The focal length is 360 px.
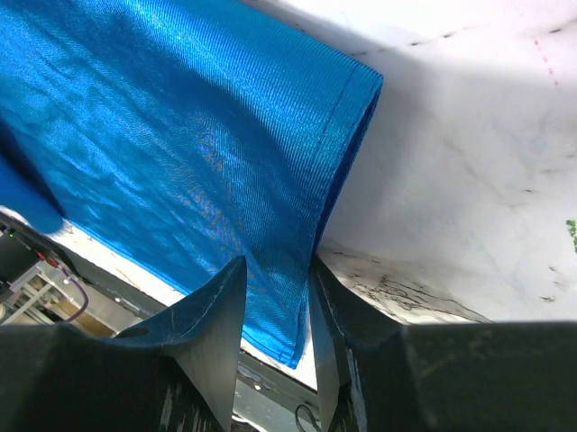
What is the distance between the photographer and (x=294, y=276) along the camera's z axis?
15.4 cm

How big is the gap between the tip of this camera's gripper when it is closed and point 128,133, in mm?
86

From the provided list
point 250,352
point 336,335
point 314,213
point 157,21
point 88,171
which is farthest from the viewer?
point 250,352

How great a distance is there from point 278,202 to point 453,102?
63 mm

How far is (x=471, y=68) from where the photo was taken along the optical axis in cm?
7.0

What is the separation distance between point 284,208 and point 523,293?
7.8 centimetres

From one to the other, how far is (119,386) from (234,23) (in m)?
0.078

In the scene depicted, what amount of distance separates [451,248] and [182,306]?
7.9cm

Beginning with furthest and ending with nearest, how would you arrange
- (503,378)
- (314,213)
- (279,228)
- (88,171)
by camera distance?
1. (88,171)
2. (279,228)
3. (314,213)
4. (503,378)

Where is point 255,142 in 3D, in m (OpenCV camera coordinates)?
(-0.010, -0.022, 0.105)

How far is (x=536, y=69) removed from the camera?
0.064 meters

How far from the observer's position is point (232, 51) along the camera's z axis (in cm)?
8.4

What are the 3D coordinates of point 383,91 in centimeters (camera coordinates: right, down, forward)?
(2.2, -3.0, 8.2)

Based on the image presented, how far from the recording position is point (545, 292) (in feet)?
0.326

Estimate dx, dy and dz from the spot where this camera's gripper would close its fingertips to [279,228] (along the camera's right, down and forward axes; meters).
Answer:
(0.002, -0.016, -0.017)

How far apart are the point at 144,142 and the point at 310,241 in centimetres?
8.5

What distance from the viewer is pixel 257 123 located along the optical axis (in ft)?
0.308

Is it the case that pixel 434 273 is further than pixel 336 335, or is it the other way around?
pixel 434 273

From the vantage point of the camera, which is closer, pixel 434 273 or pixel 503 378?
pixel 503 378

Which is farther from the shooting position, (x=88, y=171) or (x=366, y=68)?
(x=88, y=171)

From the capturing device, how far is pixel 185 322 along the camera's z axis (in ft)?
0.264

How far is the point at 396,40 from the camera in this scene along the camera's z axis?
0.073 m

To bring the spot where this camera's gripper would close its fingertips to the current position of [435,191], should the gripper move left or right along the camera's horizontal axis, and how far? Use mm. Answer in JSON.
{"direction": "right", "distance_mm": 45}

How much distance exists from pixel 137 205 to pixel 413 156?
168 millimetres

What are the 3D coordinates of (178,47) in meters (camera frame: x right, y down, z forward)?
(-0.029, -0.044, 0.090)

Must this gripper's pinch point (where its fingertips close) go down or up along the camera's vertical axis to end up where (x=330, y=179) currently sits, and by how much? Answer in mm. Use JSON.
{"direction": "up", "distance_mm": 30}

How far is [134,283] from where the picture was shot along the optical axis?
390 millimetres
